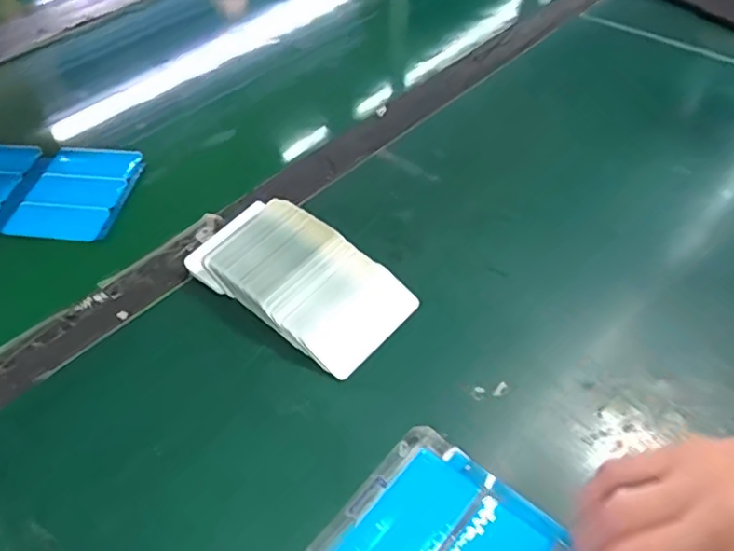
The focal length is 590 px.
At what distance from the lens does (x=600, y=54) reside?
0.667 metres

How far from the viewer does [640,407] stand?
361mm

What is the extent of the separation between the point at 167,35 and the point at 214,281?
6.107 feet

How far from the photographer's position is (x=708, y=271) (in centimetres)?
46.9

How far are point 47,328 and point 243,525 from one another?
195mm

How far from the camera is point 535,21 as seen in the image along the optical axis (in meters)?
0.687

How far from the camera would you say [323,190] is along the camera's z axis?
499 millimetres

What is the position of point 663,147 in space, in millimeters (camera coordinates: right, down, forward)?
(254, -111, 547)

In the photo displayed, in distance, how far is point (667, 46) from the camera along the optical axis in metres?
0.649

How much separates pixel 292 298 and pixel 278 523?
0.452ft

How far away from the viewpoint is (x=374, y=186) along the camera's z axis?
1.662 feet

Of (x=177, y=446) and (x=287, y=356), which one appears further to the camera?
(x=287, y=356)

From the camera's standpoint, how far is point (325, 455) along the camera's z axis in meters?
0.340

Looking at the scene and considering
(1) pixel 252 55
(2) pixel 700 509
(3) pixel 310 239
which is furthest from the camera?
(1) pixel 252 55

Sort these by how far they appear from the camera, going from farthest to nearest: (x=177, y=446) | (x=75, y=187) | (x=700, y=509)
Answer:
(x=75, y=187)
(x=177, y=446)
(x=700, y=509)

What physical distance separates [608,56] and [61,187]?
1.882 ft

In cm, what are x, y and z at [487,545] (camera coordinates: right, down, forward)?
(5.6, 13.0, 28.9)

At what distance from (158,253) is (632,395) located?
1.103 ft

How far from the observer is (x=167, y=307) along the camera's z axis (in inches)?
15.87

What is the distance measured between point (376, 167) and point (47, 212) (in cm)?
28.8

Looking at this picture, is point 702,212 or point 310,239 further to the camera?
point 702,212

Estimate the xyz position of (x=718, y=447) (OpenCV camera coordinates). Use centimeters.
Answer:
(13.8, 6.9, 25.1)

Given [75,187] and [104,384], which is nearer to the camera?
[104,384]
